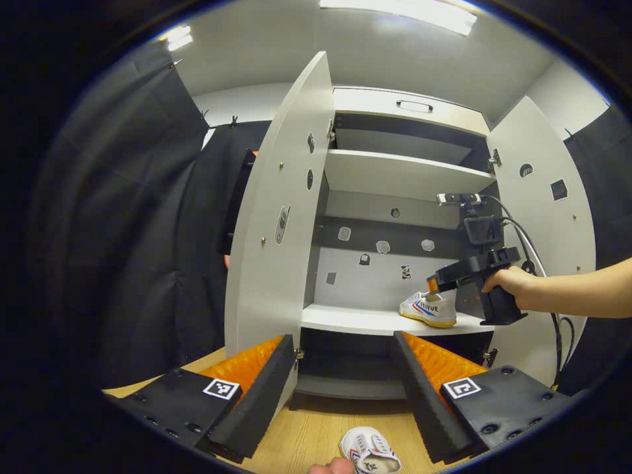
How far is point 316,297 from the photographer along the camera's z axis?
67.6cm

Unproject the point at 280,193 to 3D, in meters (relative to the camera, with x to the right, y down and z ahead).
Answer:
(-0.044, -0.059, 0.247)

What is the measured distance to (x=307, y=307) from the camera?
579 millimetres

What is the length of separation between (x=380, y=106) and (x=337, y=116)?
13.3 centimetres

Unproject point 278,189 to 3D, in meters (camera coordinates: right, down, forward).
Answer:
(-0.045, -0.063, 0.239)

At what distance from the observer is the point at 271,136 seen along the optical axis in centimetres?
20.3

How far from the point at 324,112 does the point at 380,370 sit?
758 mm

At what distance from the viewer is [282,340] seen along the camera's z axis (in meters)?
0.145

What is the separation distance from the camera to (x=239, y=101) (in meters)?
1.269

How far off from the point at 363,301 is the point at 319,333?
193 mm

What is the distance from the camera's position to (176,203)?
0.892 meters

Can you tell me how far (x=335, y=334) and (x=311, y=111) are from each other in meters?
0.692

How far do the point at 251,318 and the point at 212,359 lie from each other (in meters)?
0.723

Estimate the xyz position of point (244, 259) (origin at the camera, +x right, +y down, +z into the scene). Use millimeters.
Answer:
(-64, 22, 181)

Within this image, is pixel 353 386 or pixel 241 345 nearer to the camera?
pixel 241 345

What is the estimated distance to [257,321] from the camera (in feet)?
0.676

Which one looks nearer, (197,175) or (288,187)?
(288,187)

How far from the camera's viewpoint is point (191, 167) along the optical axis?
0.975 m

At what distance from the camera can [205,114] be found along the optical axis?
1.172 meters

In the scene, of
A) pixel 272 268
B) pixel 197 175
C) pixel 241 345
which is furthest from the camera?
pixel 197 175

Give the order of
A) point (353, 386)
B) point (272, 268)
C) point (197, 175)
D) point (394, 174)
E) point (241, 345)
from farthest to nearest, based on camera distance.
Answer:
1. point (197, 175)
2. point (394, 174)
3. point (353, 386)
4. point (272, 268)
5. point (241, 345)

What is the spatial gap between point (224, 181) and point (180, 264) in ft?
1.835
